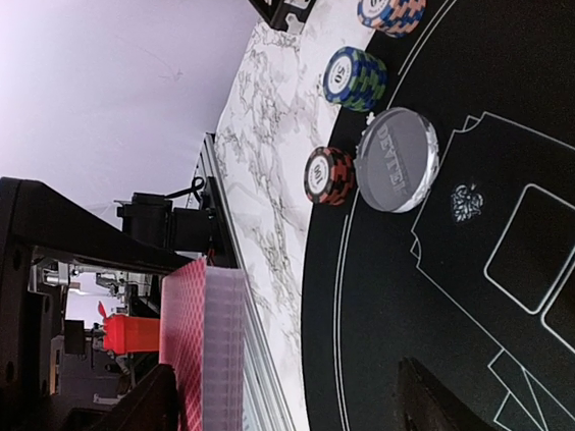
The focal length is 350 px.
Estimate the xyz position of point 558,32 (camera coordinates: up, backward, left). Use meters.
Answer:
(0.078, -0.106, -0.118)

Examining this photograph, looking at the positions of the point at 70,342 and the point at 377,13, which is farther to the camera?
the point at 70,342

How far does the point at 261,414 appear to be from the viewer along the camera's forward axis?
32.6cm

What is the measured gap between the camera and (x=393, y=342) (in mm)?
186

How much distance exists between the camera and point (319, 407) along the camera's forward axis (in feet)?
0.782

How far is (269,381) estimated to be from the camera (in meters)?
0.319

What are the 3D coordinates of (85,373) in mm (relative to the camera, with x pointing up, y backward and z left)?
(-1507, -2721, 1900)

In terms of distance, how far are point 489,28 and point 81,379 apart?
3.560 meters

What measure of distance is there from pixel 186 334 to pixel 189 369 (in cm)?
1.2

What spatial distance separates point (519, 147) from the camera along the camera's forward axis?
0.420 feet

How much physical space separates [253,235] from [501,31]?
0.311 meters

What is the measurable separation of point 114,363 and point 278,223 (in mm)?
3370

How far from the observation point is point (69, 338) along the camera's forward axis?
2858 mm

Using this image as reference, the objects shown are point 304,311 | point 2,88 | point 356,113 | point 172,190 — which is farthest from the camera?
point 172,190

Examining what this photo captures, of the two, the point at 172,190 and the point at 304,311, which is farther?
the point at 172,190

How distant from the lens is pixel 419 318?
171 millimetres

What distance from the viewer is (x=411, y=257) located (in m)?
0.182

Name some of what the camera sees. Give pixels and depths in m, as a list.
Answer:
- deck [205,360]: 0.089 m
- grey dealer button [399,159]: 0.186 m
